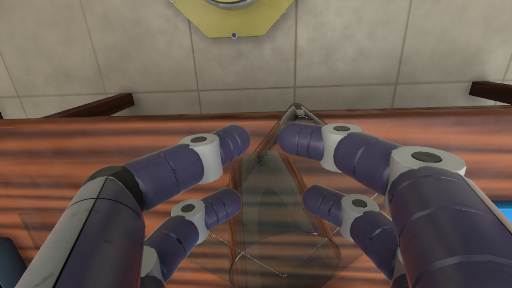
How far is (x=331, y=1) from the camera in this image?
93.8cm

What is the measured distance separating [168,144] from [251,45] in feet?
2.532

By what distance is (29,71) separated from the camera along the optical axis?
110.2 cm

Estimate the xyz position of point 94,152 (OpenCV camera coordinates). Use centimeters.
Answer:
(-27.3, 1.4, 39.5)

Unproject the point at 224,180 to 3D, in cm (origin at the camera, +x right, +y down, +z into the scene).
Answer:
(-5.4, 6.3, 40.4)

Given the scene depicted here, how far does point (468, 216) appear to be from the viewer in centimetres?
6.8

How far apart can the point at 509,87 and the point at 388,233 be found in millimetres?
1153

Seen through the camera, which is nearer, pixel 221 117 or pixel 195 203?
pixel 195 203

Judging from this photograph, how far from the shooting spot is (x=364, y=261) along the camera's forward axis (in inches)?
18.03

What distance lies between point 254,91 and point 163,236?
983 mm

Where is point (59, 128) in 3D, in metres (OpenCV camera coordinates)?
(-0.321, -0.025, 0.382)

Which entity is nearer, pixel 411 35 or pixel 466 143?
pixel 466 143

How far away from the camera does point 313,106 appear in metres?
1.100

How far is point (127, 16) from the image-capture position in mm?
994

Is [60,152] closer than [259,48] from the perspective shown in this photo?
Yes

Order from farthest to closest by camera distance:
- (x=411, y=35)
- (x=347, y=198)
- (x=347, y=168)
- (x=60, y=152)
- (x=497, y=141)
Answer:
(x=411, y=35) → (x=60, y=152) → (x=497, y=141) → (x=347, y=198) → (x=347, y=168)

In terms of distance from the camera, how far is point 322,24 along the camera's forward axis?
97.0 cm

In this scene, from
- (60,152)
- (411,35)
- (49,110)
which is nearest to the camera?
(60,152)

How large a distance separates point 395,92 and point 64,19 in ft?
4.890

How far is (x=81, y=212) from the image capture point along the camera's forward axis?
82 mm

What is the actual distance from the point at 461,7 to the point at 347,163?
122.7 cm

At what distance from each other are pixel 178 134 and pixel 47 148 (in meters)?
0.231

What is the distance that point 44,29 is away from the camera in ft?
3.377
